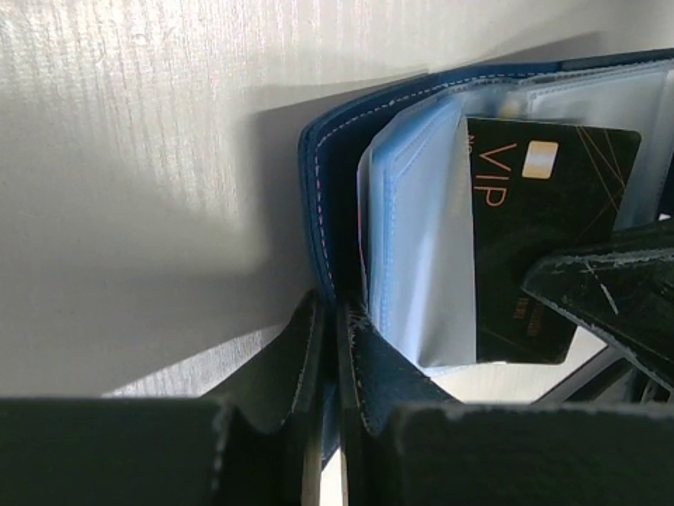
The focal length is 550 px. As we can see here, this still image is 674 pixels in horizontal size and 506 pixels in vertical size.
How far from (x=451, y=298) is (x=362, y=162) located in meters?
0.068

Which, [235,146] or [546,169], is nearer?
[235,146]

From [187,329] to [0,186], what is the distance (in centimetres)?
5.2

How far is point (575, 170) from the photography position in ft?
0.515

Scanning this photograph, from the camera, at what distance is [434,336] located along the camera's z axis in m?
0.173

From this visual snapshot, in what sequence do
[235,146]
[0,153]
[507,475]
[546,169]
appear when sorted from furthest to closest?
1. [546,169]
2. [235,146]
3. [0,153]
4. [507,475]

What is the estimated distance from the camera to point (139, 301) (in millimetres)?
118

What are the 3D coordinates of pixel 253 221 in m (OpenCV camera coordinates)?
(-0.019, -0.008, 0.127)

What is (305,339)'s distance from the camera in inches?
4.14

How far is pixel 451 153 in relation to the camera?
0.147 m

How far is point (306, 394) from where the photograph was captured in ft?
0.270

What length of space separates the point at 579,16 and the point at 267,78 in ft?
0.375

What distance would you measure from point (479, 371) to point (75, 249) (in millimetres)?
183

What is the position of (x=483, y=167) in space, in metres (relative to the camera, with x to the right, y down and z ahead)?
(0.043, -0.024, 0.153)

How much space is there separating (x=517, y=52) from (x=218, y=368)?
124 millimetres

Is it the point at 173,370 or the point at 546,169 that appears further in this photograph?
the point at 546,169

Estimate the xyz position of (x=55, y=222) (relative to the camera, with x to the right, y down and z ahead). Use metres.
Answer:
(-0.052, -0.006, 0.100)

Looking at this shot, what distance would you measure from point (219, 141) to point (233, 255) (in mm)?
28

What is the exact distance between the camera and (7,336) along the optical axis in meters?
0.104

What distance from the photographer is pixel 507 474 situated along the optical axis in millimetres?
29

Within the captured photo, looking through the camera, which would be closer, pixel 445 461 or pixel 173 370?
pixel 445 461

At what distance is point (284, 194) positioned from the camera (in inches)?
5.09

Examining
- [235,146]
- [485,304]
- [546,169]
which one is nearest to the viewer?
[235,146]
